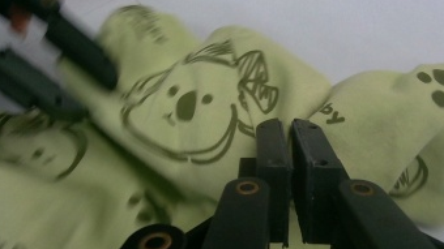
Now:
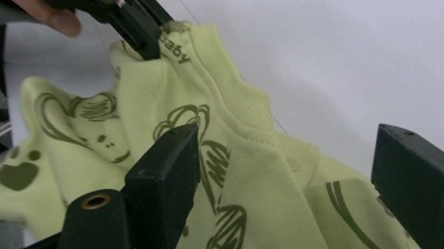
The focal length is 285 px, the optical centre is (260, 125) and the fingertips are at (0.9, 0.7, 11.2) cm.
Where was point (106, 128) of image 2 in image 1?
[40, 142]
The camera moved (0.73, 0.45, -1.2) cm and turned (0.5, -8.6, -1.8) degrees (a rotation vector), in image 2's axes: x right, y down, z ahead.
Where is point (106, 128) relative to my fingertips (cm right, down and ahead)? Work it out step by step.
Same point in image 1: (40, 142)
Lens distortion: small
With the camera's turn undone = (40, 142) rotated by (-0.5, 8.6, 1.8) degrees = (101, 137)
Parallax in y = 137 - 128 = 9 px, too small to triangulate
Estimated depth ≈ 18.4 cm
Right of the camera = (x - centre x) · depth / focal length = (106 - 260) · 18.4 / 285 = -9.9 cm
Down from the camera = (y - centre y) · depth / focal length = (128 - 125) · 18.4 / 285 = 0.2 cm
Offset = (right, down, depth) - fingertips = (-9.9, 0.2, 18.4) - (0.9, 0.7, 11.2) = (-10.8, -0.5, 7.2) cm
Between the fingers? no
